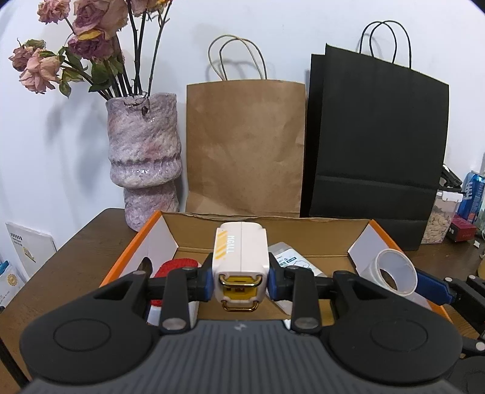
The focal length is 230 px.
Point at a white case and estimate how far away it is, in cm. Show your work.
Position in the image: (241, 258)
Edges: (212, 266), (269, 266)
Size in the image = 269 - 212 = 57 px
Actual size ≈ 3.0 cm
Distance = focal length · actual size / size in the image = 230 · 3.0 / 57 = 12.1 cm
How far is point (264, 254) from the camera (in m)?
0.122
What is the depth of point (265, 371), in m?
0.041
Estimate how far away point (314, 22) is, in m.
0.303
